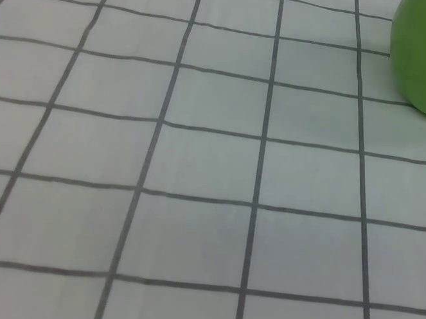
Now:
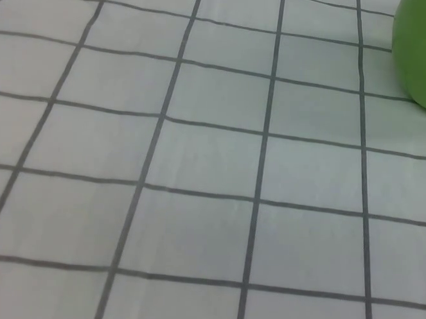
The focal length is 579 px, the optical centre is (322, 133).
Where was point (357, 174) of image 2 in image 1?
[355, 178]
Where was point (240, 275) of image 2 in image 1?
[238, 280]
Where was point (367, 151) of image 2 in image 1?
[366, 155]
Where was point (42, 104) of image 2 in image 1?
[41, 109]
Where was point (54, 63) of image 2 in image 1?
[52, 67]
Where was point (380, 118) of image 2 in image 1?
[378, 123]
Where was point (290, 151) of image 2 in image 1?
[288, 156]
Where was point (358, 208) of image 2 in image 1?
[357, 213]
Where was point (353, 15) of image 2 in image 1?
[352, 19]
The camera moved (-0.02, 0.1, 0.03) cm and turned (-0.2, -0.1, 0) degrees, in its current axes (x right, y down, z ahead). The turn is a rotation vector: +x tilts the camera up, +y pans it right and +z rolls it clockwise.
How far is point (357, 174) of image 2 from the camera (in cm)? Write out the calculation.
Match in image 1: (355, 178)
Lens distortion: small
Corrected for the turn = (355, 178) rotated by (0.2, 0.1, 0) degrees = (356, 176)
Parallax in y = 176 - 174 = 2 px, too small to triangulate
Depth: about 26.8 cm
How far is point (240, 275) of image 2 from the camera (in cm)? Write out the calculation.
Match in image 1: (238, 280)
Lens distortion: small
Corrected for the turn = (238, 280) rotated by (0.2, 0.1, 0) degrees = (239, 278)
Parallax in y = 278 - 275 = 3 px, too small to triangulate
Depth: about 22.0 cm
